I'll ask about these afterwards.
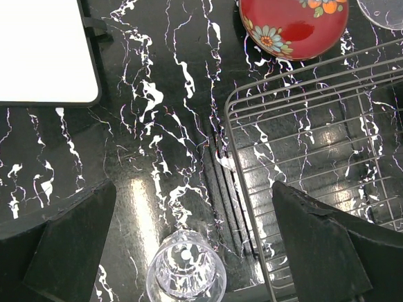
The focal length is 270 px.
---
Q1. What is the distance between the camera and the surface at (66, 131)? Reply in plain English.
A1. The depth of the surface at (66, 131) is 35.9 cm.

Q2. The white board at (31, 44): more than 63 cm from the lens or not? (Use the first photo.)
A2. Nope.

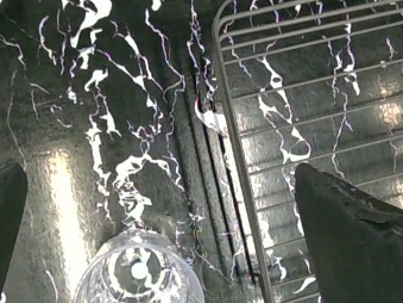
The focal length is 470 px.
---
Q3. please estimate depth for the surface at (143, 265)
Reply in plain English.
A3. The camera is separated from the surface at (143, 265) by 38.5 cm.

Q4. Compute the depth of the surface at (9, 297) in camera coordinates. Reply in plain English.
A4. From where the picture was taken, the surface at (9, 297) is about 37.1 cm away.

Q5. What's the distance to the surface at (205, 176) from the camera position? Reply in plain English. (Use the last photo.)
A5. The distance between the lens and the surface at (205, 176) is 39.1 cm.

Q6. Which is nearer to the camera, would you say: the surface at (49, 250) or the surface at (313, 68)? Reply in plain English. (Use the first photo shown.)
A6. Between the surface at (49, 250) and the surface at (313, 68), the one that comes first in depth is the surface at (49, 250).

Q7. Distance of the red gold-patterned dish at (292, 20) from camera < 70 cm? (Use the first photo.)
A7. Yep.

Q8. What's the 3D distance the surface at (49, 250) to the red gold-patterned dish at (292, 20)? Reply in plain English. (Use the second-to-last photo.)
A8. The segment joining the surface at (49, 250) and the red gold-patterned dish at (292, 20) has a length of 41.5 cm.

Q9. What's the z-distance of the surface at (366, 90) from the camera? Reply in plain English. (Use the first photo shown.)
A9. Relative to the camera, the surface at (366, 90) sits at a depth of 39.9 cm.

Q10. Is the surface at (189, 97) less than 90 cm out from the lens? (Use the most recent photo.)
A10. Yep.

